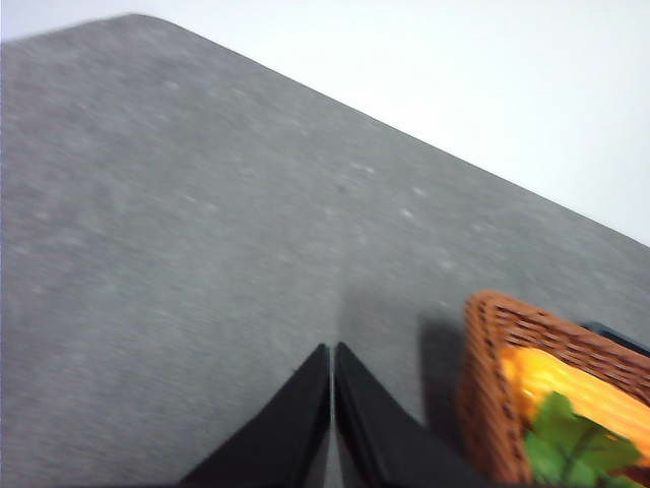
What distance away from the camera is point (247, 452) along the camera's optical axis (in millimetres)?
76

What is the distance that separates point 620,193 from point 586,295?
0.329 meters

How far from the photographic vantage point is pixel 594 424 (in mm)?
224

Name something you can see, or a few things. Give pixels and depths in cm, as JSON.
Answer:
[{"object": "basket", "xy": [488, 377], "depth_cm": 23.7}]

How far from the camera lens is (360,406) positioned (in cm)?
9.1

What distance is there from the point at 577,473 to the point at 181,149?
37.6 centimetres

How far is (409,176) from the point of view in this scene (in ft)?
1.978

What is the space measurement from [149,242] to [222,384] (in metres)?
0.116

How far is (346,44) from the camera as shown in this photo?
2.229 feet

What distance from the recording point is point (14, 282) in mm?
243

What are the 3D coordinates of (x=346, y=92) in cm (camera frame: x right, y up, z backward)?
(1.4, 23.6, -71.9)

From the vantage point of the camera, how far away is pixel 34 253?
263mm

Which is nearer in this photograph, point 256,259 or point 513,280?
point 256,259

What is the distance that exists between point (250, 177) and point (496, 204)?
38.4 cm

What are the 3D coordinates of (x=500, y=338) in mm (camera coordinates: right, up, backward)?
(110, -64, -315)

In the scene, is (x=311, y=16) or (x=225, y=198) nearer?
(x=225, y=198)

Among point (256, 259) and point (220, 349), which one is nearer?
point (220, 349)

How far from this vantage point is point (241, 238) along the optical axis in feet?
1.159
